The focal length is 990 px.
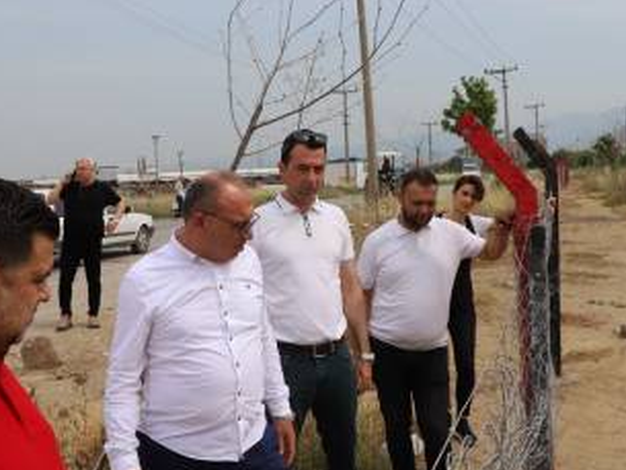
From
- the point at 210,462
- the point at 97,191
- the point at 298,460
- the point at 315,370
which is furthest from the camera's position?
the point at 97,191

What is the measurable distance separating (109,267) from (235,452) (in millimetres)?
13522

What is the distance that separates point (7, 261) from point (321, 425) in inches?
103

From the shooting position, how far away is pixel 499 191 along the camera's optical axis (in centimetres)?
3283

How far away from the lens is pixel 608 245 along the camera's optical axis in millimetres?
17707

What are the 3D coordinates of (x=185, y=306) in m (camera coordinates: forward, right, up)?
(2.99, -0.38, -0.21)

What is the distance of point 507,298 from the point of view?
11254 millimetres

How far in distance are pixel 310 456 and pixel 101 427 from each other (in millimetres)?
1063

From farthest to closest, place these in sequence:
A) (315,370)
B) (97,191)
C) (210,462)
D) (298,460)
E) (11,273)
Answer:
(97,191) → (298,460) → (315,370) → (210,462) → (11,273)

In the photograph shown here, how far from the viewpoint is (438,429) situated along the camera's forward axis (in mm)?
4557

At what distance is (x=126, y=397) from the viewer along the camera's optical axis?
295cm

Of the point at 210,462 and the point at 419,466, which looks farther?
the point at 419,466

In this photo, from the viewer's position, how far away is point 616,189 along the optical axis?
29.9 metres

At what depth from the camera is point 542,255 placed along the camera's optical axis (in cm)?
354

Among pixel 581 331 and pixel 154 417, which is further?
pixel 581 331

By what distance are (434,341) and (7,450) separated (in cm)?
312

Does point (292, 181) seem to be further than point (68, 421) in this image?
No

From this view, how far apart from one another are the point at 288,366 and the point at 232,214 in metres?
1.14

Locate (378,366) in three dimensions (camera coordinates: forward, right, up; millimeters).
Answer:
(4594, 307, -609)

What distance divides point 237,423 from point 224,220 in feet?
1.99

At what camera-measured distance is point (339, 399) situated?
4046 mm

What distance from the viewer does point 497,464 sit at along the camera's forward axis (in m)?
2.90

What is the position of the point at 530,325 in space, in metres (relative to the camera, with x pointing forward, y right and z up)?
(3.75, 0.83, -0.35)
